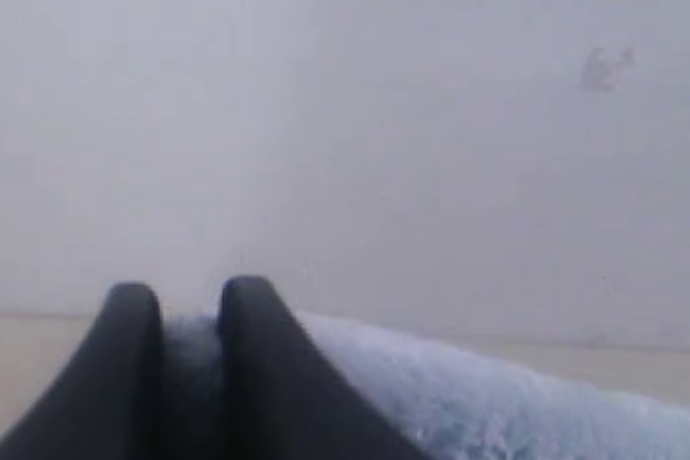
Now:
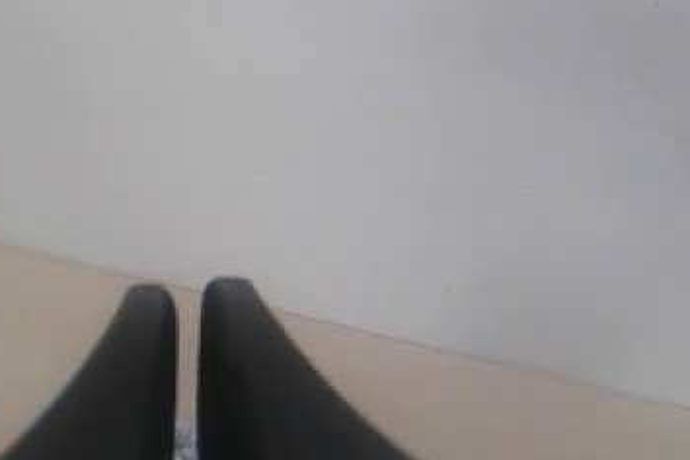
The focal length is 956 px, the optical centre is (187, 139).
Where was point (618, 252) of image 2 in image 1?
[469, 222]
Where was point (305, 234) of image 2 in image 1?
[167, 247]
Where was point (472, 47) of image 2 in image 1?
[305, 59]
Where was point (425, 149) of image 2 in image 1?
[273, 157]
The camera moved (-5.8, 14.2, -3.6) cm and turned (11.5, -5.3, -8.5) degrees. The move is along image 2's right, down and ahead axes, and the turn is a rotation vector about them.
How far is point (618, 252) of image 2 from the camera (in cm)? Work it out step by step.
Match in image 1: (469, 222)
Lens distortion: small
With the camera's turn undone = (469, 222) rotated by (-11.5, 5.3, 8.5) degrees = (551, 479)
Disparity in y = 479 − 252 = 227 px
Pixels from centre = 479 − 139 = 340 px
Depth = (focal length × move down − pixels from centre × move ahead) / disparity = (956 × 14.2 − 340 × (-3.6)) / 227 = (13575.2 − (-1224)) / 227 = 14799.2 / 227 = 65.2 cm
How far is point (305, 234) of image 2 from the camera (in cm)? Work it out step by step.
Match in image 1: (167, 247)
Lens distortion: small
With the camera's turn undone = (167, 247) rotated by (-11.5, 5.3, 8.5) degrees = (225, 451)
Disparity in y = 451 − 234 = 217 px
Pixels from centre = 451 − 139 = 312 px
Depth = (focal length × move down − pixels from centre × move ahead) / disparity = (956 × 14.2 − 312 × (-3.6)) / 217 = (13575.2 − (-1123.2)) / 217 = 14698.4 / 217 = 67.7 cm
